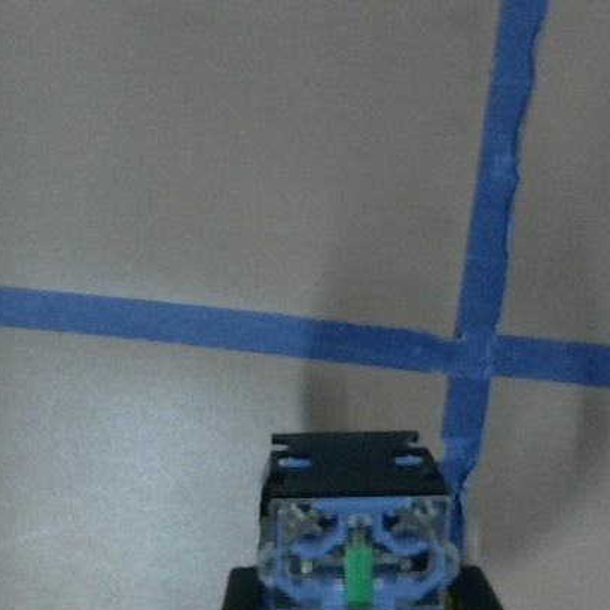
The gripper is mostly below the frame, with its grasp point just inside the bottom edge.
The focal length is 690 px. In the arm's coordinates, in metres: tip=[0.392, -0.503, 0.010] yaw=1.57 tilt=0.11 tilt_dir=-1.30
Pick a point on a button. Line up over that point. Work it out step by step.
Button: pixel (356, 554)
Going straight down, the gripper lands at: (354, 608)
Error right in the picture ≈ 0.001 m
Error up in the picture ≈ 0.023 m
Picture right, in the arm's axes = (cos(yaw), sin(yaw)) = (cos(1.57), sin(1.57)) = (0.001, 1.000)
Picture up, in the arm's axes = (-sin(yaw), cos(yaw)) = (-1.000, 0.001)
Move = error right × picture right + error up × picture up = 0.001 × (0.001, 1.000) + 0.023 × (-1.000, 0.001) = (-0.023, 0.001) m
Target = tip + move = (0.392, -0.503) + (-0.023, 0.001) = (0.369, -0.502) m
Distance to move = √((-0.023)² + 0.001²) = 0.023 m
Already lined up (within 0.02 m)? 0.023 ≥ 0.02, so no
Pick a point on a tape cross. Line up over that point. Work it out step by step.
Tape cross: pixel (475, 357)
Going straight down, the gripper lands at: (354, 608)
Error right in the picture ≈ 0.028 m
Error up in the picture ≈ 0.057 m
Picture right, in the arm's axes = (cos(yaw), sin(yaw)) = (cos(1.57), sin(1.57)) = (0.001, 1.000)
Picture up, in the arm's axes = (-sin(yaw), cos(yaw)) = (-1.000, 0.001)
Move = error right × picture right + error up × picture up = 0.028 × (0.001, 1.000) + 0.057 × (-1.000, 0.001) = (-0.057, 0.028) m
Target = tip + move = (0.392, -0.503) + (-0.057, 0.028) = (0.335, -0.475) m
Distance to move = √((-0.057)² + 0.028²) = 0.064 m
Already lined up (within 0.02 m)? 0.064 ≥ 0.02, so no
